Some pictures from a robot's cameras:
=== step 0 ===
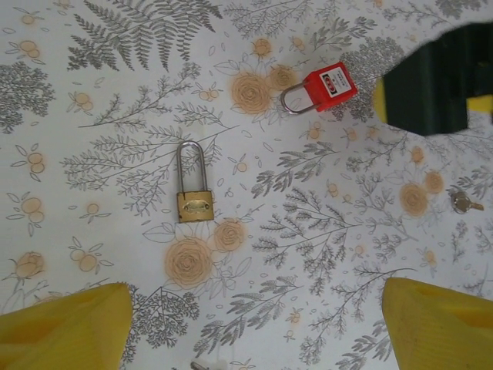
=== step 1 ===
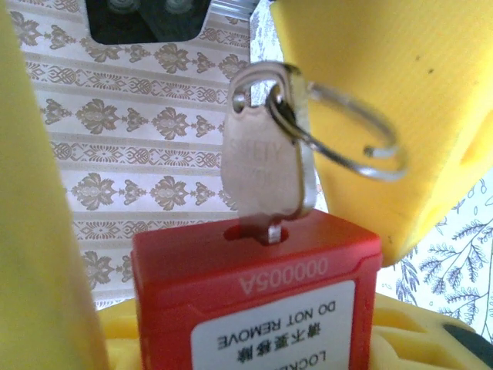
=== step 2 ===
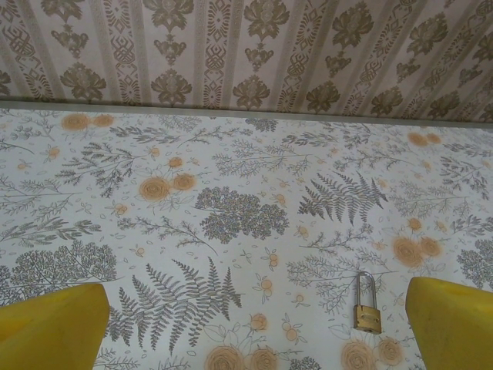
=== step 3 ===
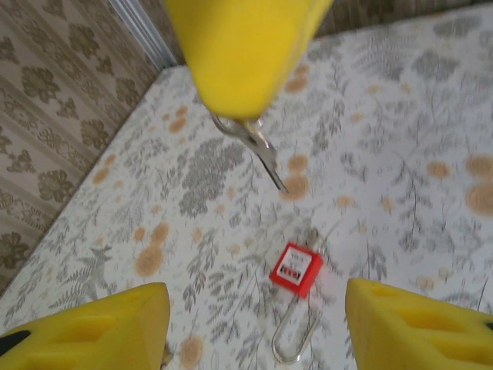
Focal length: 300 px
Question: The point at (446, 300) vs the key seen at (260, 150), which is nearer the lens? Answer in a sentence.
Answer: Of the point at (446, 300) and the key seen at (260, 150), the lower depth value goes to the key seen at (260, 150).

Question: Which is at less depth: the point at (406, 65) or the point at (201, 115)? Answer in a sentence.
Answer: The nearer to the camera, of the point at (406, 65) and the point at (201, 115), is the point at (406, 65).

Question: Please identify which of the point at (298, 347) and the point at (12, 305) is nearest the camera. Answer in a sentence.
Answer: The point at (298, 347) and the point at (12, 305) differ in depth, and the closer of them is the point at (298, 347).

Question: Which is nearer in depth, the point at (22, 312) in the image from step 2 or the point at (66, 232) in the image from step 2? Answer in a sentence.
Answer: Between the point at (22, 312) in the image from step 2 and the point at (66, 232) in the image from step 2, the lens is nearest to the point at (22, 312) in the image from step 2.

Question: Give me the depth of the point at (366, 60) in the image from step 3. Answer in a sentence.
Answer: The point at (366, 60) in the image from step 3 sits 48.1 centimetres from the camera.

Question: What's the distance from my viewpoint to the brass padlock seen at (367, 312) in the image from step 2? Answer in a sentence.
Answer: The depth of the brass padlock seen at (367, 312) in the image from step 2 is 35.0 centimetres.

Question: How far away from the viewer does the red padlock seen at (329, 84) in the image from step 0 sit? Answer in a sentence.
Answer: From where the picture was taken, the red padlock seen at (329, 84) in the image from step 0 is about 31.1 centimetres away.

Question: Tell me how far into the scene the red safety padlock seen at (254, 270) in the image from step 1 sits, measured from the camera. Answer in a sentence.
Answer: The estimated depth of the red safety padlock seen at (254, 270) in the image from step 1 from the camera is 4.0 centimetres.

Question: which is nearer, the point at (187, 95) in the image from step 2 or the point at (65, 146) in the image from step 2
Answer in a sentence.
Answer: Looking at the point at (187, 95) in the image from step 2 and the point at (65, 146) in the image from step 2, what sits nearer the lens is the point at (65, 146) in the image from step 2.

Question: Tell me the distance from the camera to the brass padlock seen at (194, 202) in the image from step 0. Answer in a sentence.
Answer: The range from the camera to the brass padlock seen at (194, 202) in the image from step 0 is 25.5 centimetres.

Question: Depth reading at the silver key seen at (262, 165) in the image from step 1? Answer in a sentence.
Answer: Relative to the camera, the silver key seen at (262, 165) in the image from step 1 sits at a depth of 4.7 centimetres.

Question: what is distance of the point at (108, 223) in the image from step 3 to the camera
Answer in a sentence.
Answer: The estimated depth of the point at (108, 223) in the image from step 3 from the camera is 49.4 centimetres.

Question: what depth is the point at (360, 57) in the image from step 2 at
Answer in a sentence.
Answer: The point at (360, 57) in the image from step 2 lies at roughly 51.9 centimetres from the camera.

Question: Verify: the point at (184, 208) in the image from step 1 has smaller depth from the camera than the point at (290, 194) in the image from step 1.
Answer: No.

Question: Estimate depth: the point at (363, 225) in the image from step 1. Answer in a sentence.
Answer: The point at (363, 225) in the image from step 1 appears at a camera distance of 6.4 centimetres.

